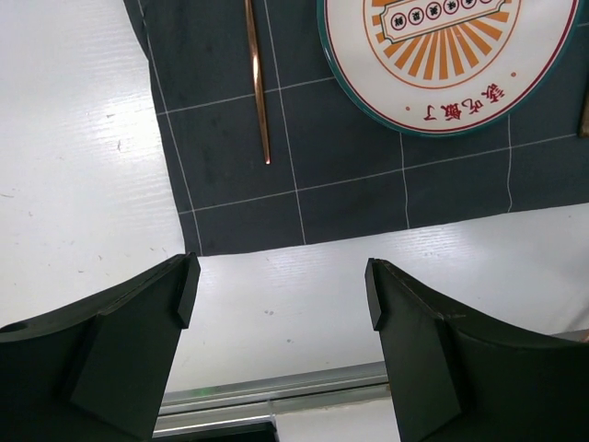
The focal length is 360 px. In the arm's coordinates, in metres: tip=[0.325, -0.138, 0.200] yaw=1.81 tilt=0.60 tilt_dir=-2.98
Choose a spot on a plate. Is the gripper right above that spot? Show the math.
Plate: at (433, 68)
Where the gripper would land: (279, 185)
Gap right in the image: about 0.127 m
Gap up in the image: about 0.099 m
Image right, in the arm's axes = (cos(yaw), sin(yaw)) = (cos(1.81), sin(1.81)) = (-0.237, 0.972)
Image up, in the arm's axes = (-sin(yaw), cos(yaw)) = (-0.972, -0.237)
Move = gap right * image right + gap up * image up = 0.127 * (-0.237, 0.972) + 0.099 * (-0.972, -0.237) = (-0.126, 0.100) m
Target = tip + move = (0.325, -0.138) + (-0.126, 0.100) = (0.199, -0.038) m
Length of the move = sqrt((-0.126)^2 + 0.100^2) = 0.161 m
Lined up (within 0.02 m)? 0.161 >= 0.02, so no
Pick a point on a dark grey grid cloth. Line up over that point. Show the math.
Dark grey grid cloth: at (346, 177)
Where the gripper would land: (279, 185)
Gap right in the image: about 0.060 m
Gap up in the image: about 0.008 m
Image right, in the arm's axes = (cos(yaw), sin(yaw)) = (cos(1.81), sin(1.81)) = (-0.237, 0.972)
Image up, in the arm's axes = (-sin(yaw), cos(yaw)) = (-0.972, -0.237)
Move = gap right * image right + gap up * image up = 0.060 * (-0.237, 0.972) + 0.008 * (-0.972, -0.237) = (-0.022, 0.056) m
Target = tip + move = (0.325, -0.138) + (-0.022, 0.056) = (0.303, -0.082) m
Length of the move = sqrt((-0.022)^2 + 0.056^2) = 0.060 m
Lined up before the move (within 0.02 m)? 0.060 >= 0.02, so no
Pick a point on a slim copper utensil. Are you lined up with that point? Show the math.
Slim copper utensil: at (256, 66)
Where the gripper would land: (279, 185)
Gap right in the image: about -0.018 m
Gap up in the image: about 0.099 m
Image right, in the arm's axes = (cos(yaw), sin(yaw)) = (cos(1.81), sin(1.81)) = (-0.237, 0.972)
Image up, in the arm's axes = (-sin(yaw), cos(yaw)) = (-0.972, -0.237)
Move = gap right * image right + gap up * image up = -0.018 * (-0.237, 0.972) + 0.099 * (-0.972, -0.237) = (-0.092, -0.041) m
Target = tip + move = (0.325, -0.138) + (-0.092, -0.041) = (0.233, -0.179) m
Length of the move = sqrt((-0.092)^2 + (-0.041)^2) = 0.101 m
Lined up (within 0.02 m)? 0.101 >= 0.02, so no
